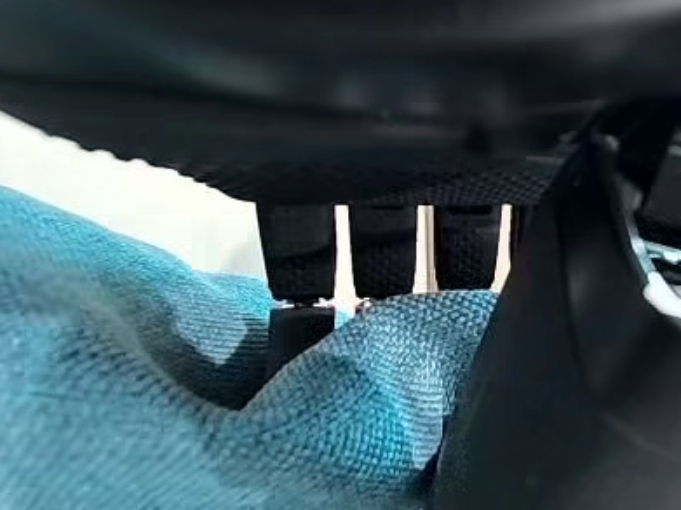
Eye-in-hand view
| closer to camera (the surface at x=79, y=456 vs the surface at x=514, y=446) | The surface at x=514, y=446. |
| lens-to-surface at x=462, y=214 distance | 13.3 centimeters. |
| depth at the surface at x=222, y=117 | 7.0 centimeters. |
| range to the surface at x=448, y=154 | 7.2 centimeters. |
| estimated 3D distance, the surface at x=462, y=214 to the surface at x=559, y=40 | 8.2 centimeters. |
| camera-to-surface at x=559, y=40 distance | 5.2 centimeters. |
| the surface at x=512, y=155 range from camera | 7.4 centimeters. |
